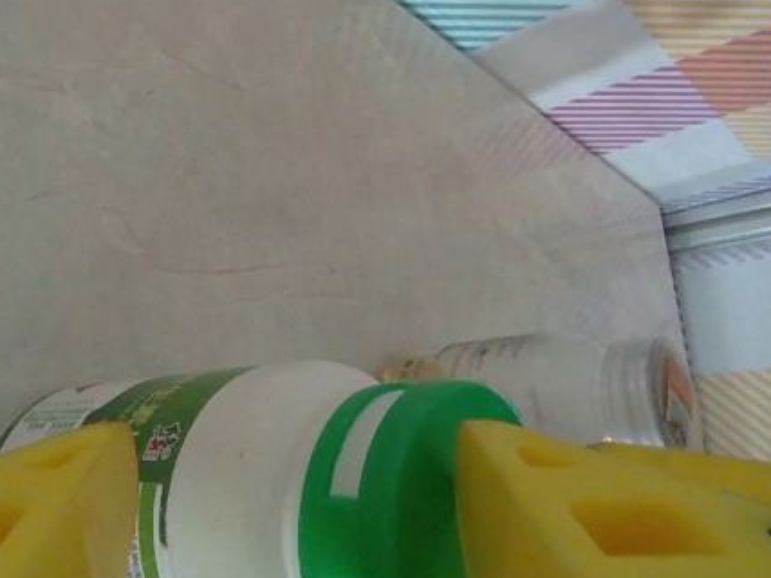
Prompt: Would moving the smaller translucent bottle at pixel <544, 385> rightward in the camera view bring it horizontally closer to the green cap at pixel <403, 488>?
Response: no

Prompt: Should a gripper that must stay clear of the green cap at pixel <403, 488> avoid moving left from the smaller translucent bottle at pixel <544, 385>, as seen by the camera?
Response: yes

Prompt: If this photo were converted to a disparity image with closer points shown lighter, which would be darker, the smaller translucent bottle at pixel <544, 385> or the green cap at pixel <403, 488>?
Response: the smaller translucent bottle

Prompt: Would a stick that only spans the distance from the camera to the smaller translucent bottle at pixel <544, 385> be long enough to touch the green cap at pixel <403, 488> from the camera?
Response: yes

